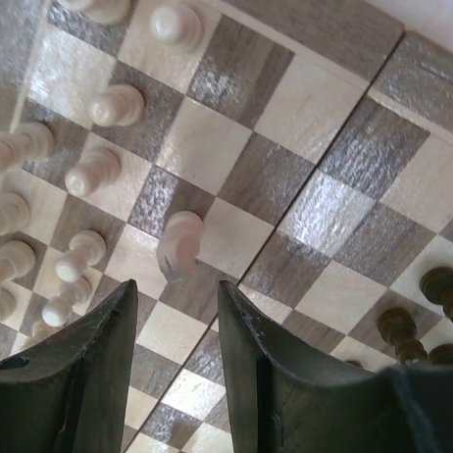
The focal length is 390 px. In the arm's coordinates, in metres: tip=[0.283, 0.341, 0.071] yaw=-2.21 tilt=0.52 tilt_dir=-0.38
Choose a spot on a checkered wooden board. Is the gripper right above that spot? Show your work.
Checkered wooden board: pixel (247, 112)
Where the gripper would land: (188, 258)
Offset right in the image ~ 0.023 m
Offset up in the image ~ 0.065 m
Image right, in the arm's axes = (cos(yaw), sin(yaw)) = (cos(-2.21), sin(-2.21)) = (-0.597, -0.803)
Image up, in the arm's axes = (-sin(yaw), cos(yaw)) = (0.803, -0.597)
Move = offset right * image right + offset up * image up = 0.023 * (-0.597, -0.803) + 0.065 * (0.803, -0.597) = (0.038, -0.057) m
Goal = tip + move = (0.283, 0.341) + (0.038, -0.057) = (0.321, 0.284) m
Distance to move = sqrt(0.038**2 + (-0.057)**2) = 0.069 m
Lined up (within 0.02 m)? 0.069 >= 0.02, so no
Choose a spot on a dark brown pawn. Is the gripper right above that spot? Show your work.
Dark brown pawn: pixel (443, 286)
Where the gripper would land: (188, 258)
Offset right in the image ~ 0.107 m
Offset up in the image ~ -0.001 m
Image right, in the arm's axes = (cos(yaw), sin(yaw)) = (cos(-2.21), sin(-2.21)) = (-0.597, -0.803)
Image up, in the arm's axes = (-sin(yaw), cos(yaw)) = (0.803, -0.597)
Move = offset right * image right + offset up * image up = 0.107 * (-0.597, -0.803) + (-0.001) * (0.803, -0.597) = (-0.065, -0.085) m
Goal = tip + move = (0.283, 0.341) + (-0.065, -0.085) = (0.218, 0.256) m
Distance to move = sqrt((-0.065)**2 + (-0.085)**2) = 0.107 m
Lined up (within 0.02 m)? 0.107 >= 0.02, so no
